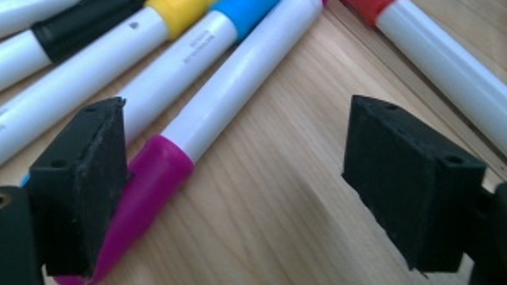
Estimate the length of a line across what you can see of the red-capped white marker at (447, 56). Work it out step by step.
Real size ≈ 1.5 cm
Edge pixels: (428, 77), (459, 44)
Size in pixels = √((459 − 428)² + (77 − 44)²) = 45 px
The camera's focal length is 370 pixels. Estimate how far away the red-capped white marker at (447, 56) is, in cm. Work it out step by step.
Depth = focal length × real size ÷ size in pixels = 370 × 1.5 ÷ 45 = 12.3 cm
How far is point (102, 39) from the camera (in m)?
0.131
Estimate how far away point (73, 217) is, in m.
0.062
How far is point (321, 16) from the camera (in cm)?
15.2
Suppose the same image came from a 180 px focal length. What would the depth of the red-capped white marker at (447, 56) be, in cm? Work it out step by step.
Depth = focal length × real size ÷ size in pixels = 180 × 1.5 ÷ 45 = 6.0 cm
